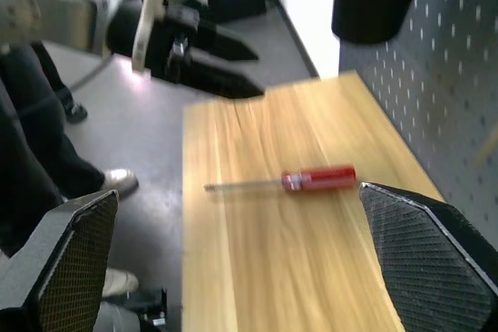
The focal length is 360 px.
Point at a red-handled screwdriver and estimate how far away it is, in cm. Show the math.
Pixel: (332, 178)
Edges: (205, 189), (356, 175)
Size in pixels = √((356 - 205)² + (189 - 175)²) = 152 px
True size ≈ 18.0 cm
Depth = focal length · true size / size in pixels = 360 · 18.0 / 152 = 42.6 cm
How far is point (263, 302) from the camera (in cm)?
33.6
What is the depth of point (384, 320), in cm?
30.1
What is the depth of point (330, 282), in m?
0.336
